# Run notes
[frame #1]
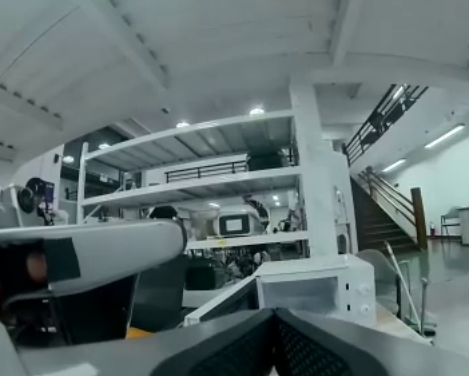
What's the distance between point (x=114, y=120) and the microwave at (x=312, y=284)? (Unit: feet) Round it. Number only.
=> 10
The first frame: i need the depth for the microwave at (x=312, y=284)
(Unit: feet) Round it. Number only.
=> 3
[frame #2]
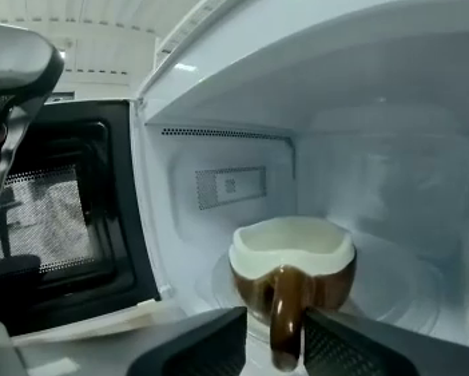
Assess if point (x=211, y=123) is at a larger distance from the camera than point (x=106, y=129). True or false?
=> True.
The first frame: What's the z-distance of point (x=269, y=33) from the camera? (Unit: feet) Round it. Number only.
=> 6
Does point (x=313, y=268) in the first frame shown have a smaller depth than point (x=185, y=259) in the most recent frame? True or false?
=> False.
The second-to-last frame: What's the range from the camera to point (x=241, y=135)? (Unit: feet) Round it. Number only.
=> 6
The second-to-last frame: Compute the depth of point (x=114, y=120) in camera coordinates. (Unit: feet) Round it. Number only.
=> 9
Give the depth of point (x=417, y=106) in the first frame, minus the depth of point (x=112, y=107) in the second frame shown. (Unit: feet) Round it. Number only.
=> 8
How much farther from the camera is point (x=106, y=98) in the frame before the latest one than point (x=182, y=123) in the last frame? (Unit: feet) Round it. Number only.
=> 7
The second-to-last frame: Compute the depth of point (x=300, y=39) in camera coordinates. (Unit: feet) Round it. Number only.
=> 6
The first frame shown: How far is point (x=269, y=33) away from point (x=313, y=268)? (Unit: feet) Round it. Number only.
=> 7
